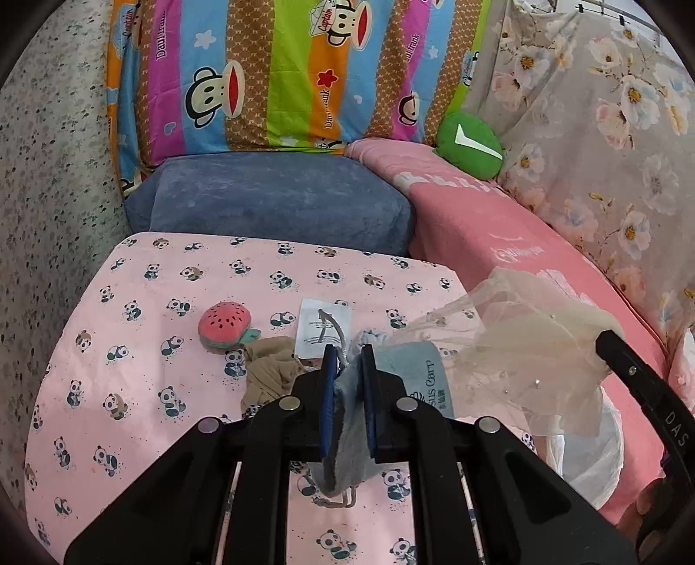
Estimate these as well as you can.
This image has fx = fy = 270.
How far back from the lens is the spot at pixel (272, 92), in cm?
Maybe 65.0 cm.
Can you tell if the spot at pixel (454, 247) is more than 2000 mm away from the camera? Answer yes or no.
no
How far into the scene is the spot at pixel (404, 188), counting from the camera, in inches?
The depth is 30.6 in.
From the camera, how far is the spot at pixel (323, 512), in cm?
17.9 cm from the camera.
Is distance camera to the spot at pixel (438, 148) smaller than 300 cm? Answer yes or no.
yes
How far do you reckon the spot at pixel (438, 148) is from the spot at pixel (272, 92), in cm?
81.2 cm or so.
